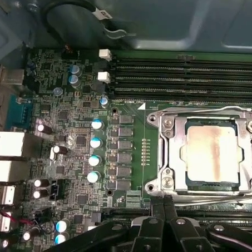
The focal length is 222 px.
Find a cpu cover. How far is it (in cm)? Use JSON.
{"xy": [174, 146], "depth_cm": 17.4}
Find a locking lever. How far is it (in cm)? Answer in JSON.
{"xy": [227, 197], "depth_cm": 17.0}
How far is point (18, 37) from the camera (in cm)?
14.2
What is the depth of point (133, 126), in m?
0.18
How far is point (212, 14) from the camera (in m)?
0.15
